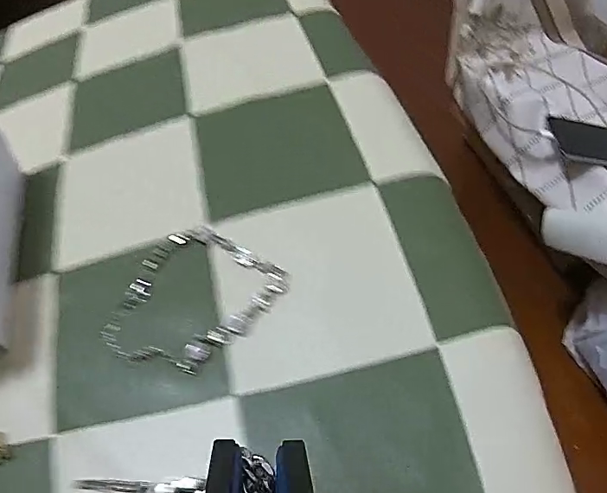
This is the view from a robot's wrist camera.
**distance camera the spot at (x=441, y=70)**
around 94cm

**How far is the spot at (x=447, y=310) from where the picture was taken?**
around 19cm

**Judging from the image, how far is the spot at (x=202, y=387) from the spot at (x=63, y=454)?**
around 6cm

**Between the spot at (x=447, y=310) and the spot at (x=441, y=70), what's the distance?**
around 86cm

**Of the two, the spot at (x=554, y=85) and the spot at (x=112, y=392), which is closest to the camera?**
the spot at (x=112, y=392)

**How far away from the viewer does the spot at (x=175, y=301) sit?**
around 20cm

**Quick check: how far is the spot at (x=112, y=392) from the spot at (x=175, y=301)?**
around 4cm

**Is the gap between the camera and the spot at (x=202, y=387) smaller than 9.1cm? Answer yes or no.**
no

